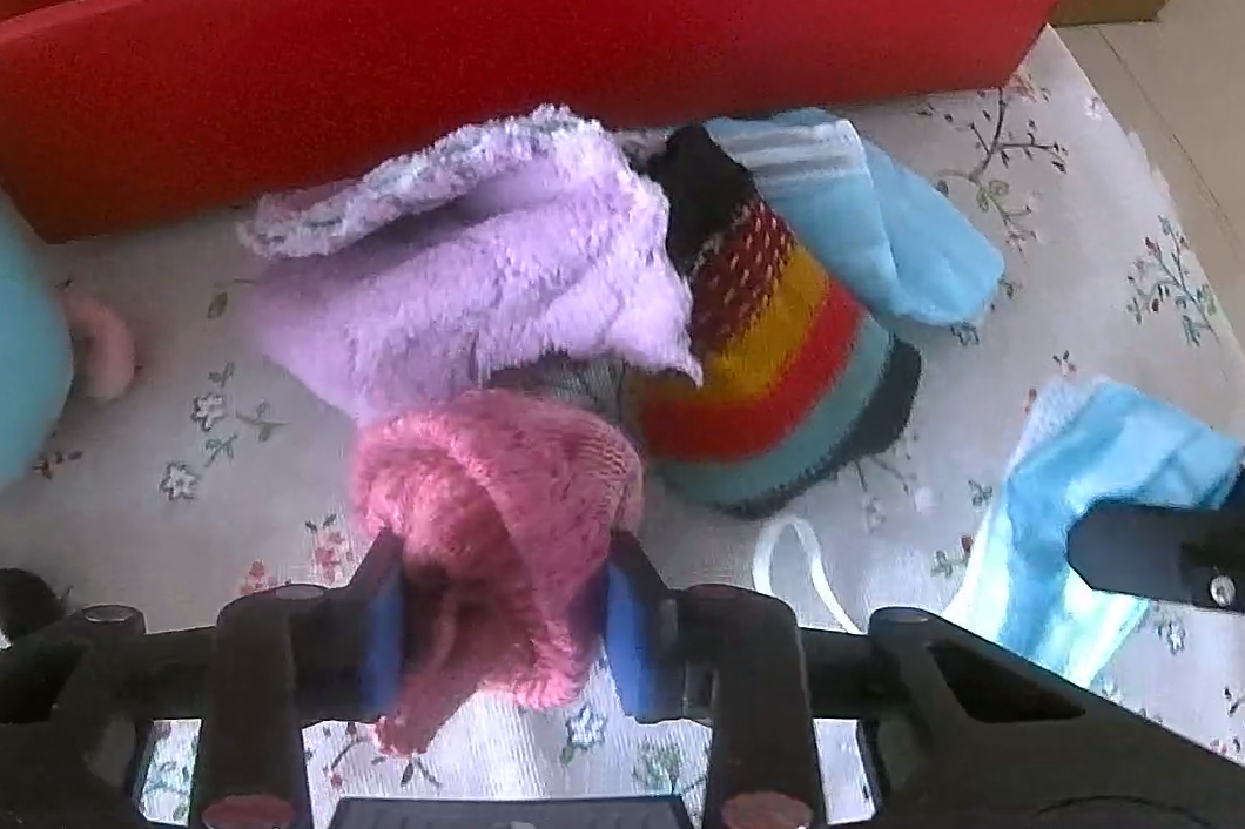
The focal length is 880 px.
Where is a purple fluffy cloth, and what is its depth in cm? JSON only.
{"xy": [492, 278], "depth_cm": 15.7}
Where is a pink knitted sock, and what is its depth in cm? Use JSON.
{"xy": [502, 537], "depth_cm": 13.0}
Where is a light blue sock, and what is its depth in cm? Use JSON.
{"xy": [889, 231], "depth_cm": 19.5}
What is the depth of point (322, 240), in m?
0.169
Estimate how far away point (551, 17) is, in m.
0.177
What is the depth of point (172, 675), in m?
0.084
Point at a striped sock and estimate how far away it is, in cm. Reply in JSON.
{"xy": [762, 362], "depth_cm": 16.4}
